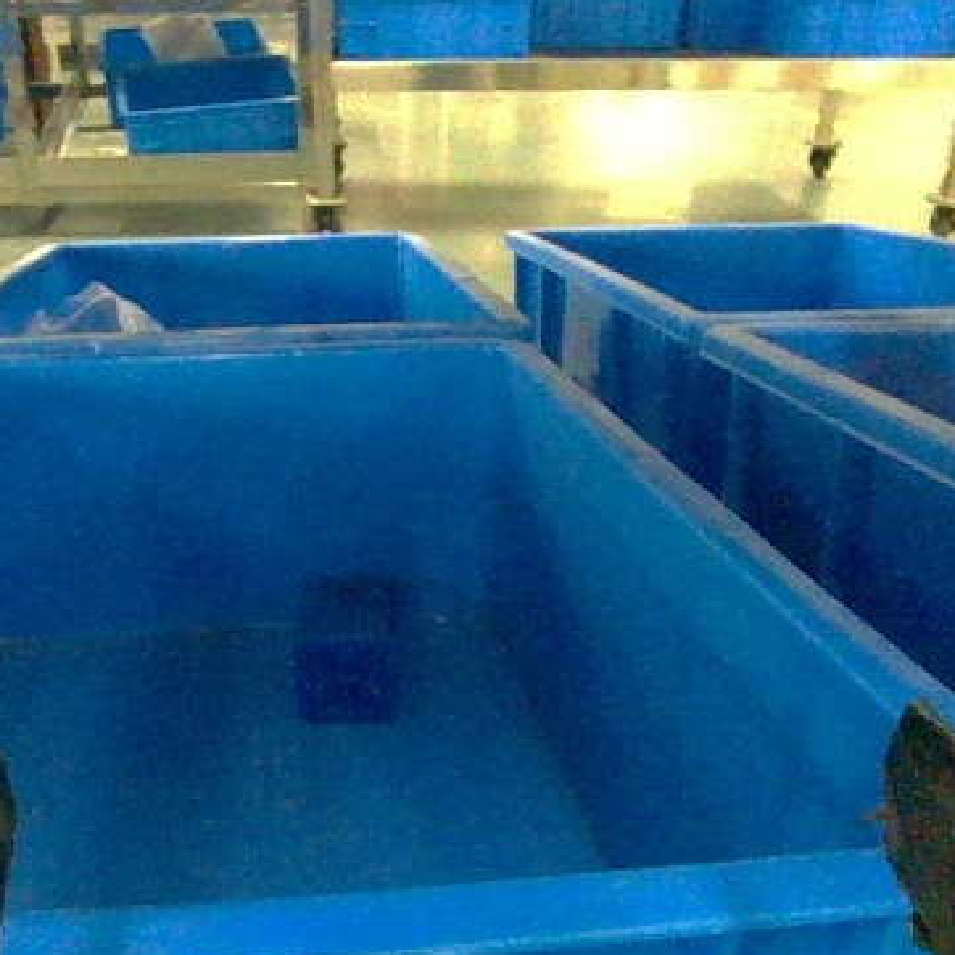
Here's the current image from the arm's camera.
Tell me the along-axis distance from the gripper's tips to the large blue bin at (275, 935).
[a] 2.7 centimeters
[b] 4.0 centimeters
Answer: a
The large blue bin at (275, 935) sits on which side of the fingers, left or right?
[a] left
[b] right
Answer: a
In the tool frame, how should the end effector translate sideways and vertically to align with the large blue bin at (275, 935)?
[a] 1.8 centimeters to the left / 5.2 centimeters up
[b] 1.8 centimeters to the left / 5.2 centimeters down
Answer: b
